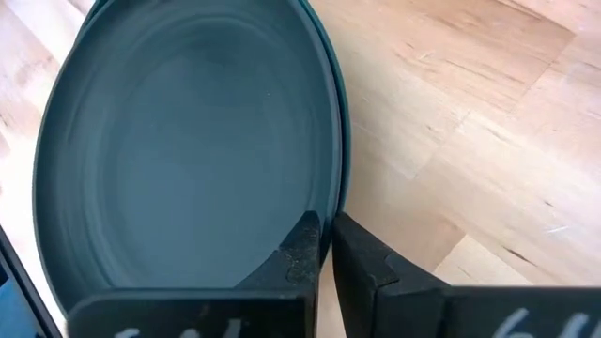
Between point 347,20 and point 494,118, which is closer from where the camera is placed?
point 494,118

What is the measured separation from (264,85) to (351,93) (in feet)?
0.15

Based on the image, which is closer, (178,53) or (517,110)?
(517,110)

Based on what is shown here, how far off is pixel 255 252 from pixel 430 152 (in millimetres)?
91

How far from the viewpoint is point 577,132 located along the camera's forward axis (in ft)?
0.40

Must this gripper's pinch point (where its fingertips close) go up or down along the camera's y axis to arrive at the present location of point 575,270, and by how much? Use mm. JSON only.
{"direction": "down", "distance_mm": 20}

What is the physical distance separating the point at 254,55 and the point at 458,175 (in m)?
0.11

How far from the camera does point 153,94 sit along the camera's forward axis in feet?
0.56

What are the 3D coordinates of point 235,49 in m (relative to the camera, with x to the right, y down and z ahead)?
(-0.031, -0.061, 0.151)

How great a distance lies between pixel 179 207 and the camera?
154 mm

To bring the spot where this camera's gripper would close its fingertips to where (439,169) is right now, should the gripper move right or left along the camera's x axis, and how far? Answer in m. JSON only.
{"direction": "right", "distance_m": 0.054}

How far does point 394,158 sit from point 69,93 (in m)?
0.19

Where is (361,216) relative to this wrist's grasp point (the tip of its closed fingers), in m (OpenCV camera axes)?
(0.020, 0.004, 0.040)

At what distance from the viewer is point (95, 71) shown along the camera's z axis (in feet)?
0.60

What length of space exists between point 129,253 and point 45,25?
0.25 metres

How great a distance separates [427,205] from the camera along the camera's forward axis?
139 millimetres

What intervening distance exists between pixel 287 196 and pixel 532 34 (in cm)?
12.7

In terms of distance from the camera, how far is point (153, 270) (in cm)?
15.6

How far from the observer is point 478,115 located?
0.443 ft

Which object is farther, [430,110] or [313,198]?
[430,110]

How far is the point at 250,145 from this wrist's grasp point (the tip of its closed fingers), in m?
0.05

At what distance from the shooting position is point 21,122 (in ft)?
0.90

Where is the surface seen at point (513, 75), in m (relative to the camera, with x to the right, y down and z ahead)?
(0.093, -0.042, 0.132)

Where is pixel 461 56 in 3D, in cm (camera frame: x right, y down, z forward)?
(7.6, -5.3, 14.0)

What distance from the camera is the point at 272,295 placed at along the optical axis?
3.5 cm
